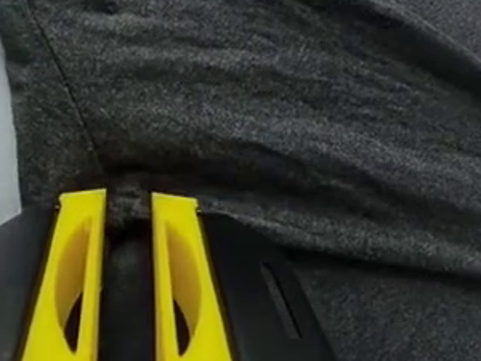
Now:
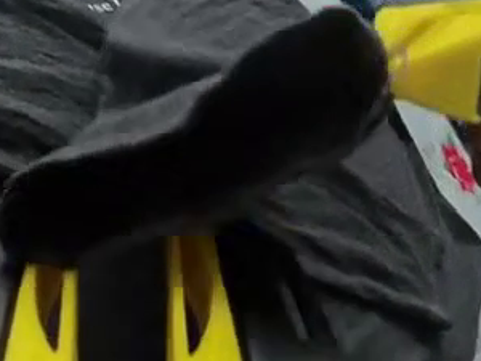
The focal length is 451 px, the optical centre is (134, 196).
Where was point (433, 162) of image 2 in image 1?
out of view
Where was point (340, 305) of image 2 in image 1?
out of view
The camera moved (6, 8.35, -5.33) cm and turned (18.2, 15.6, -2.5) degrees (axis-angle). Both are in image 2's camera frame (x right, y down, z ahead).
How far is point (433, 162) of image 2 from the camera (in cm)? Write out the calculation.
In image 1: out of view, so can't triangulate
Estimated depth ≈ 47.4 cm
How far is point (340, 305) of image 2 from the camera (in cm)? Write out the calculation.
In image 1: out of view, so can't triangulate
Estimated depth ≈ 29.5 cm
